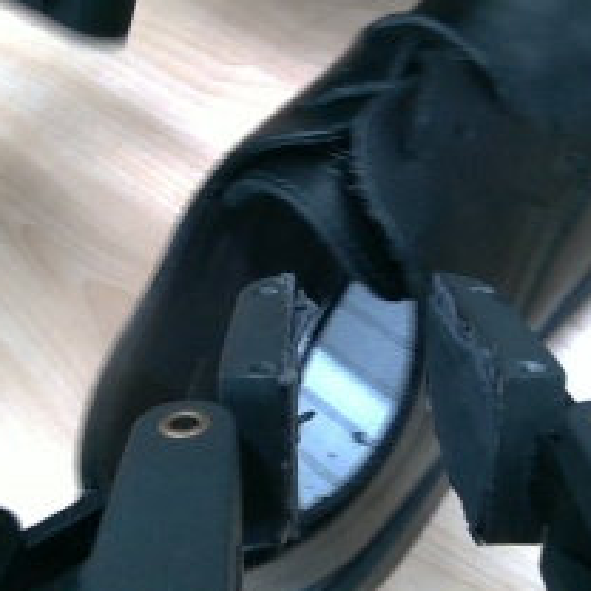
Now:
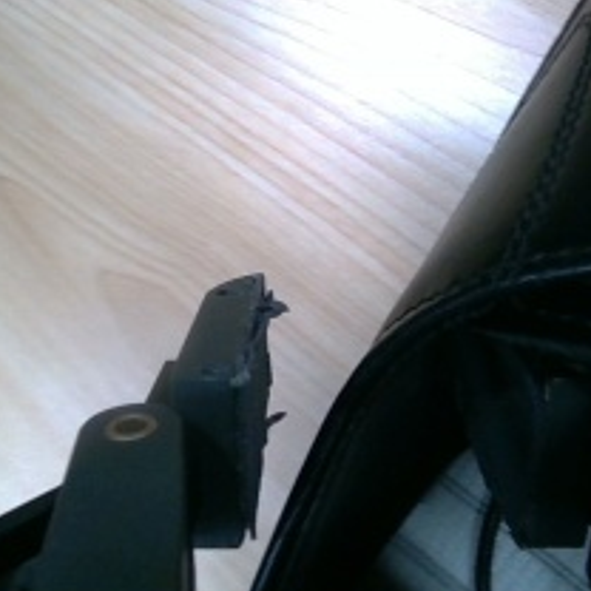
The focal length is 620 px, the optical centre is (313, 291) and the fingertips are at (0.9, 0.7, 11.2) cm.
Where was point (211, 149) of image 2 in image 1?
[167, 204]
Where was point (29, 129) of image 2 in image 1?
[51, 196]
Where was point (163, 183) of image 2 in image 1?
[134, 226]
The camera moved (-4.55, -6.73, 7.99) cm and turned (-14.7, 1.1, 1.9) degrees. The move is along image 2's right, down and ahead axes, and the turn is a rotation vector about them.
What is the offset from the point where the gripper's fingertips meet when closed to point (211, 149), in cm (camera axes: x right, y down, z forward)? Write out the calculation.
Same point in image 1: (167, 204)
Lens distortion: small
Without the rotation = (167, 204) rotated by (14.7, -1.1, -1.9) degrees = (137, 37)
Shift in y = 37 - 149 = -112 px
Pixels from centre = 37 - 291 = -254 px
Depth = (focal length * move down - pixels from centre * move ahead) / shift = (620 * (-6.73) - (-254) * 7.99) / (-112) = (-4172.6 - (-2029.46)) / (-112) = -2143.14 / (-112) = 19.1 cm
Right of the camera = (x - centre x) * depth / focal length = (211 - 313) * 19.1 / 620 = -3.1 cm
Down from the camera = (y - centre y) * depth / focal length = (149 - 291) * 19.1 / 620 = -4.4 cm
Offset = (right, down, depth) - fingertips = (-3.1, -4.4, 19.1) - (0.9, 0.7, 11.2) = (-4.0, -5.1, 7.9) cm
Would the fingertips close on that exact spot? no
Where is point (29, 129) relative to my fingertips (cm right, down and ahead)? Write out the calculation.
Same point in image 1: (51, 196)
Lens distortion: small
Without the rotation = (51, 196) rotated by (14.7, -1.1, -1.9) degrees = (10, 31)
Shift in y = 31 - 129 = -98 px
Pixels from centre = 31 - 291 = -260 px
Depth = (focal length * move down - pixels from centre * move ahead) / shift = (620 * (-6.73) - (-260) * 7.99) / (-98) = (-4172.6 - (-2077.4)) / (-98) = -2095.2 / (-98) = 21.4 cm
Right of the camera = (x - centre x) * depth / focal length = (29 - 313) * 21.4 / 620 = -9.8 cm
Down from the camera = (y - centre y) * depth / focal length = (129 - 291) * 21.4 / 620 = -5.6 cm
Offset = (right, down, depth) - fingertips = (-9.8, -5.6, 21.4) - (0.9, 0.7, 11.2) = (-10.7, -6.3, 10.2) cm
Would the fingertips close on that exact spot? no
